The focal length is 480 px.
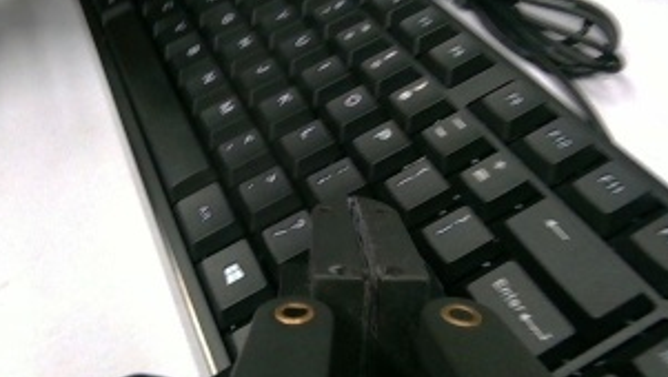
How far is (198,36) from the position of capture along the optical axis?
197 millimetres

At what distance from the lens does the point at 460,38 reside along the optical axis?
170 millimetres

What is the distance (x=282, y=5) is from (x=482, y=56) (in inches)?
3.31

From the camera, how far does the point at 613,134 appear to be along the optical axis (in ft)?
0.55

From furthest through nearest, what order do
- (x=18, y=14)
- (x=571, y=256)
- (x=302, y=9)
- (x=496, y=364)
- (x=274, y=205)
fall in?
(x=18, y=14) > (x=302, y=9) > (x=274, y=205) > (x=571, y=256) > (x=496, y=364)

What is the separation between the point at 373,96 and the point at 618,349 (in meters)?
0.10

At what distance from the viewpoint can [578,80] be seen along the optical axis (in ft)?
0.60

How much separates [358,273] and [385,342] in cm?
1.1

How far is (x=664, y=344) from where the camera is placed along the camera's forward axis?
10.8cm

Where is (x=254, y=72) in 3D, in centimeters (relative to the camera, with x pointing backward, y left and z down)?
(-17.8, 3.0, -4.3)

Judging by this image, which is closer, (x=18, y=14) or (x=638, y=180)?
(x=638, y=180)

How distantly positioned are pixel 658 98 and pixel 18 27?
0.30 meters

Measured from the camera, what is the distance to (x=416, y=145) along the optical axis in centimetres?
15.3

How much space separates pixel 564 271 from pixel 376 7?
0.393 ft

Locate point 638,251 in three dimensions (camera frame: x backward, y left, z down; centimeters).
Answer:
(-12.2, -7.4, 1.5)

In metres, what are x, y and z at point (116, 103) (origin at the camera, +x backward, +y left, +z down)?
(-0.189, 0.087, -0.034)

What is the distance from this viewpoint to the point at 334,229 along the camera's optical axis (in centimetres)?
9.0

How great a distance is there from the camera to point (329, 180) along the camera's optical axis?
145mm

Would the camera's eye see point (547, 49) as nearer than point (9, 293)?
No

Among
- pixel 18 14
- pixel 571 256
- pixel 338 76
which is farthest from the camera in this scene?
pixel 18 14

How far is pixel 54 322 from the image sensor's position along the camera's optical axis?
15.1cm

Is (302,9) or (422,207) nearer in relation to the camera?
(422,207)
